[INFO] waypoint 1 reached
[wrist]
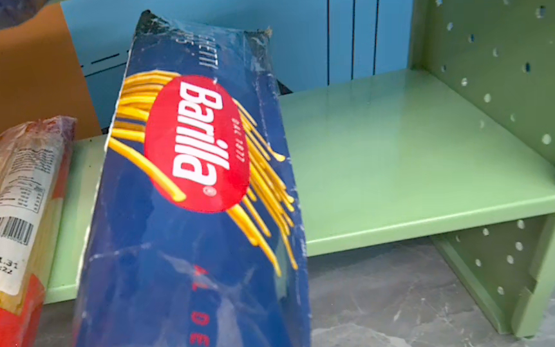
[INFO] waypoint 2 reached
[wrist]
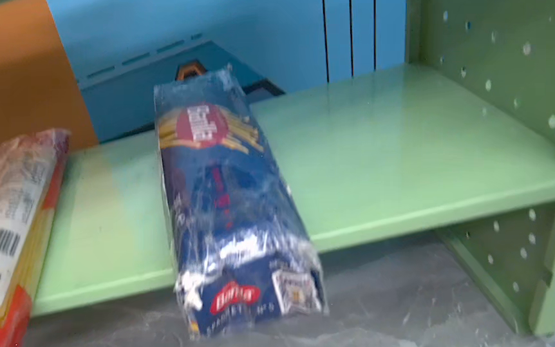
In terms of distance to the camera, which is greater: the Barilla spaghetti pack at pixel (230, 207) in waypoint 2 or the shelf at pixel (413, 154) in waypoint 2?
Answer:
The shelf.
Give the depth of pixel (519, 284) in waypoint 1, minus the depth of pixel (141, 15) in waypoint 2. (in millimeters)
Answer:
-164 mm.
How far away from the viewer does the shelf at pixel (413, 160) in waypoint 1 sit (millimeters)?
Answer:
316 mm.
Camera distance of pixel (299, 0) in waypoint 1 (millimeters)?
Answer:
596 mm.
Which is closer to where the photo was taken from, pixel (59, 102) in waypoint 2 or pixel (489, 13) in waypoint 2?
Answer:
Pixel (489, 13) in waypoint 2.
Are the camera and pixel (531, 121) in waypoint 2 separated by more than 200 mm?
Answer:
Yes.
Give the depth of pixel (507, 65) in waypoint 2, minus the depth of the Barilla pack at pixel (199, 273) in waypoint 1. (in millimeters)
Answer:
227 mm.
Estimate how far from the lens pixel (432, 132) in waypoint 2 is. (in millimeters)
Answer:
318 mm.
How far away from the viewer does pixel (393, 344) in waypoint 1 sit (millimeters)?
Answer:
345 mm.
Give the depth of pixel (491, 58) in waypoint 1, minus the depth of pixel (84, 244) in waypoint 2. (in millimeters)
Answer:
78 mm.
